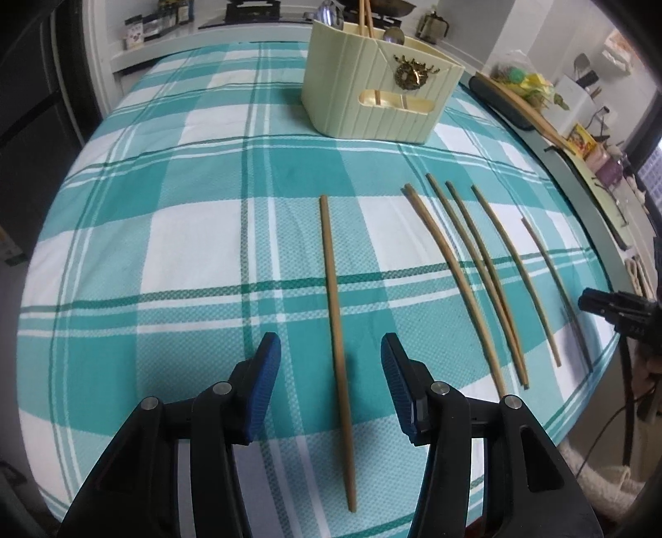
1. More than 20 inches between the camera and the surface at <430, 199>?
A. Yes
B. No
B
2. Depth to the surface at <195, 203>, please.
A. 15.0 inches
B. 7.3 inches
B
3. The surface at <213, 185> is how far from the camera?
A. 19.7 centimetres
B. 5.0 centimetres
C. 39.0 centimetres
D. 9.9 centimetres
A
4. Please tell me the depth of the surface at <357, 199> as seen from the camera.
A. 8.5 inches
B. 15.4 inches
A
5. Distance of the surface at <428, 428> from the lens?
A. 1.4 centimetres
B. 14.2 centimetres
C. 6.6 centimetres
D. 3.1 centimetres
C
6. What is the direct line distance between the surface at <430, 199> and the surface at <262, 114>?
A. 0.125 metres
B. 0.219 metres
B
